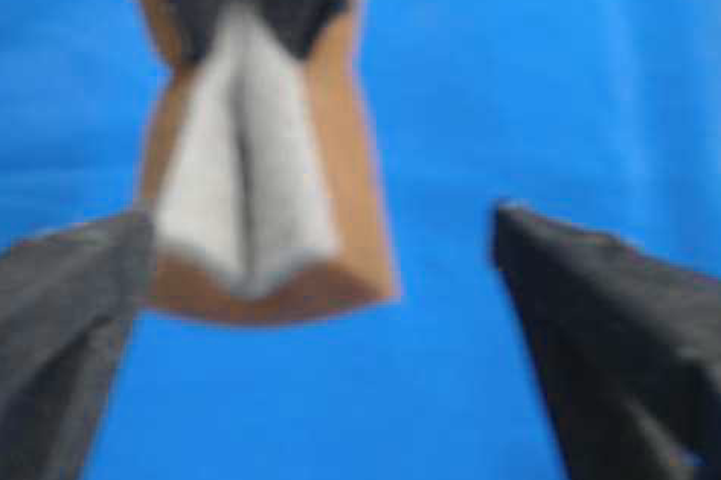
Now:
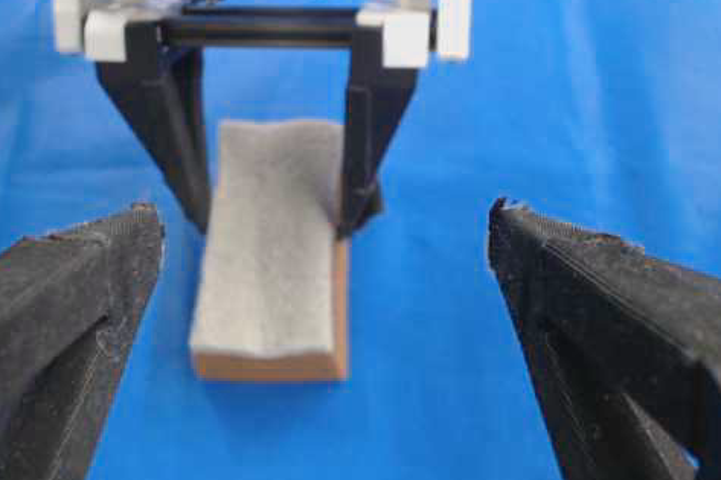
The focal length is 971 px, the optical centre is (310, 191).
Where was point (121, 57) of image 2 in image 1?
moved
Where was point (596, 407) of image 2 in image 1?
on the gripper
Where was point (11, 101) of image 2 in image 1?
out of view
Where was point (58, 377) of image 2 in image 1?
on the gripper
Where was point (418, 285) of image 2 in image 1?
[426, 315]
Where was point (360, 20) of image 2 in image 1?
moved
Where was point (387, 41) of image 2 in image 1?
moved
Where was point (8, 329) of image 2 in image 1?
on the gripper
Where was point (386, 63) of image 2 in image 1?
moved
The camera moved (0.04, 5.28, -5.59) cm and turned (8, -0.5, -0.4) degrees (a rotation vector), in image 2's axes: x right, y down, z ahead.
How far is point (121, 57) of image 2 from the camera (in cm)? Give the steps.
Same point in image 1: it moved, so can't triangulate
Estimated depth ≈ 31.5 cm
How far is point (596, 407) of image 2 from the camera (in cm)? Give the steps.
Same point in image 1: it moves with the camera, so can't triangulate
Estimated depth ≈ 13.2 cm
